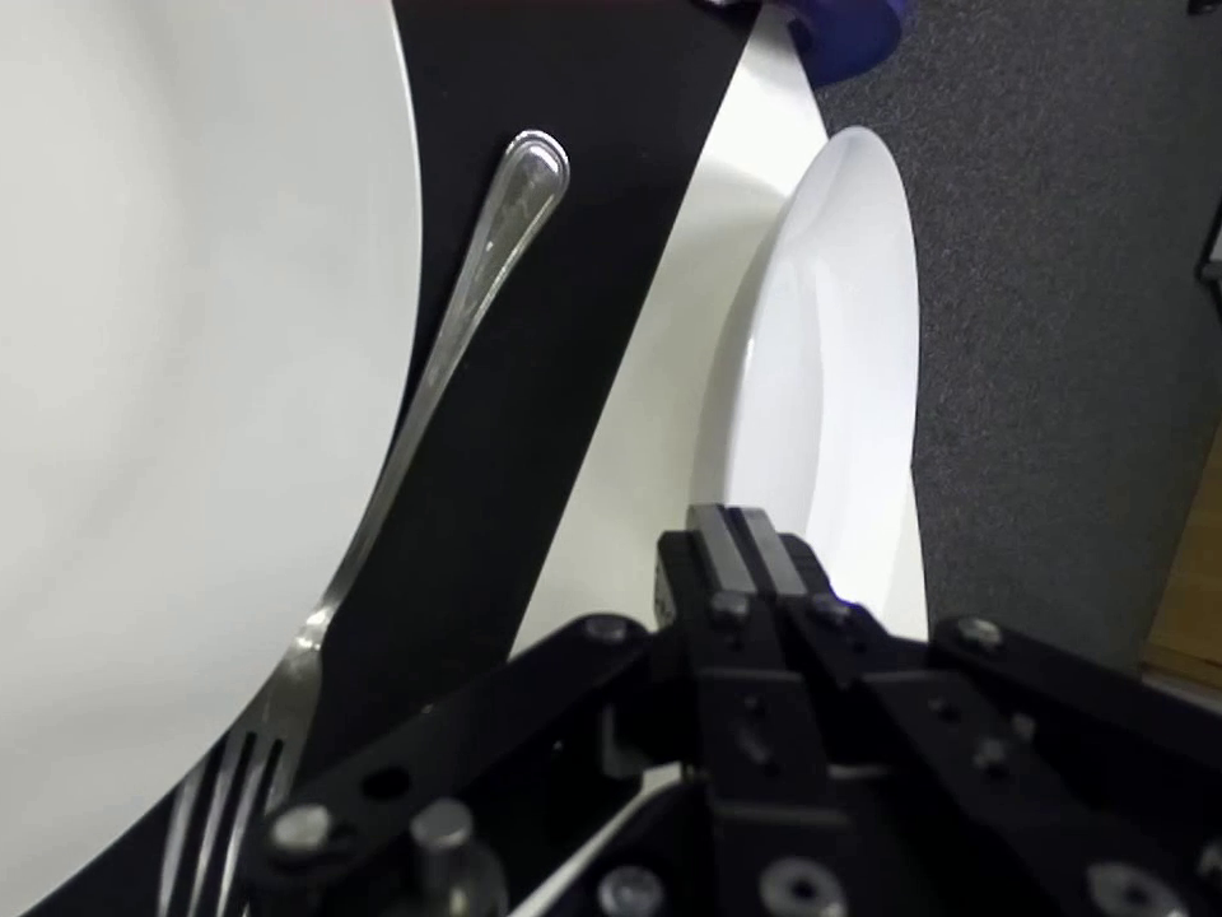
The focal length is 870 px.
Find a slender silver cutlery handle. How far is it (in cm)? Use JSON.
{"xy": [535, 170], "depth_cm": 20.7}
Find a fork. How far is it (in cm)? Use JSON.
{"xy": [251, 781], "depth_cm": 18.5}
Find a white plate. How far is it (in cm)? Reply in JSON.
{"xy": [88, 189], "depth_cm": 14.5}
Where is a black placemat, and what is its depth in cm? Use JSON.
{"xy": [602, 71], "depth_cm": 21.7}
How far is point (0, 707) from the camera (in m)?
0.145
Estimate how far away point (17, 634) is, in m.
0.147
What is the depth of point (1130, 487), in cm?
268.9
